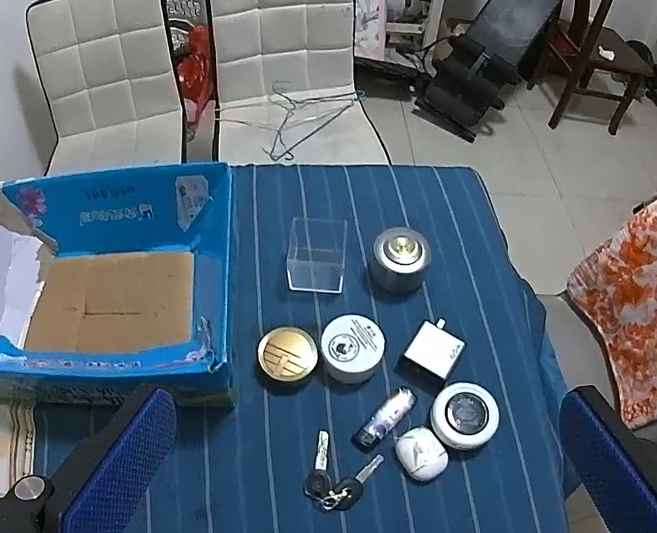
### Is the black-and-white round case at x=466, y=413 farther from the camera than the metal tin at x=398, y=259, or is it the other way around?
the metal tin

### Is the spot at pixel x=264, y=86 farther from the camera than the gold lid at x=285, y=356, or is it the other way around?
the spot at pixel x=264, y=86

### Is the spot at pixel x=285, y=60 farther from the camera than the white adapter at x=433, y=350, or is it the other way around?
the spot at pixel x=285, y=60

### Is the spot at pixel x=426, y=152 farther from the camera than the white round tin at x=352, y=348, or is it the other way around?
the spot at pixel x=426, y=152

